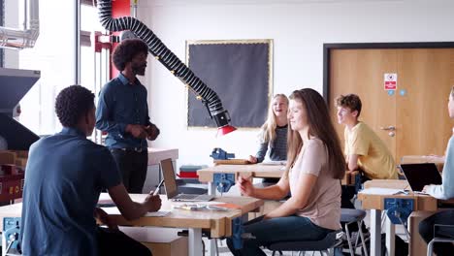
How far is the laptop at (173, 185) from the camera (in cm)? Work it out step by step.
Endpoints: (161, 160), (208, 201)
Real size: about 30.5 cm
Size in the image = sqrt((208 - 161)^2 + (201 - 160)^2) = 62 px
Focal length: about 740 px
Distance from the camera = focal length * real size / size in the image = 740 * 30.5 / 62 = 364.0 cm
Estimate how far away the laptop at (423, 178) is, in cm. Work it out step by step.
Endpoints: (404, 176), (441, 176)
Real size: about 20.6 cm
Size in the image = 441 - 404 = 37 px
Distance from the camera = focal length * real size / size in the image = 740 * 20.6 / 37 = 412.0 cm
